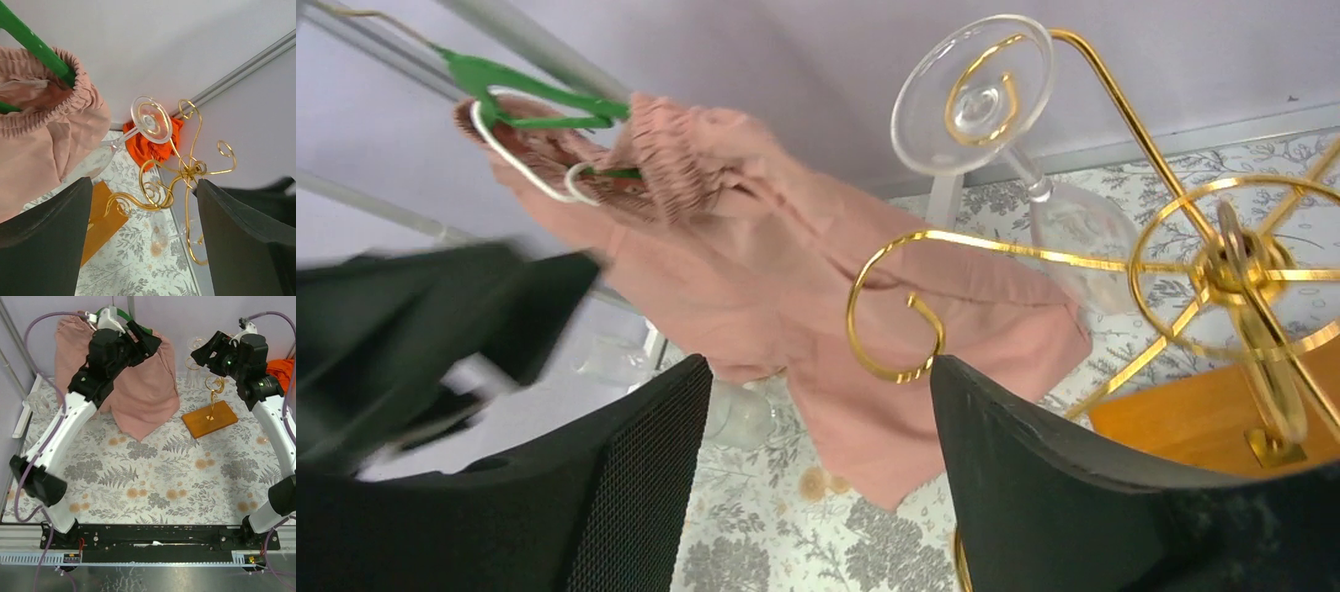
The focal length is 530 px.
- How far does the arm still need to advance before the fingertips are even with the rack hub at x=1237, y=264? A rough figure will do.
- 2 cm
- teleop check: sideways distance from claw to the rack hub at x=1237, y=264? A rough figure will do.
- 12 cm to the right
